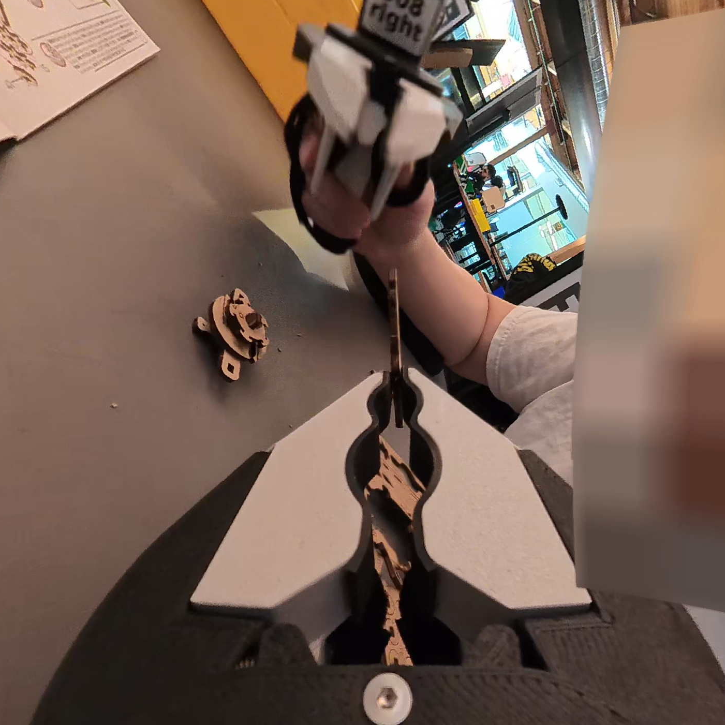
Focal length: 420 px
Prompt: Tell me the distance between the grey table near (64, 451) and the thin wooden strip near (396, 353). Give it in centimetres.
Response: 10.3 centimetres

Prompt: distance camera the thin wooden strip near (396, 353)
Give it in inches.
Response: 5.9 inches

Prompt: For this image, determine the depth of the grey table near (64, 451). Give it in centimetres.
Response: 12.2 centimetres

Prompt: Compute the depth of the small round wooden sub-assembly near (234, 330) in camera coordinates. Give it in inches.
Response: 7.3 inches

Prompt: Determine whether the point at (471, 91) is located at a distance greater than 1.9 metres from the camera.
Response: yep

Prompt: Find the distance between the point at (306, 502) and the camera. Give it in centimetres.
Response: 8.1 centimetres

